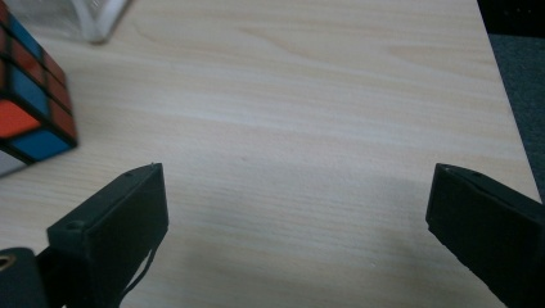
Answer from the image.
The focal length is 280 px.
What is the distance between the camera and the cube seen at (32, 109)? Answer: 0.105 m.
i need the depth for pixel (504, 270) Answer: 0.063 m or so.
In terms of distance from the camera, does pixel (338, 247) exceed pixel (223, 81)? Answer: No.
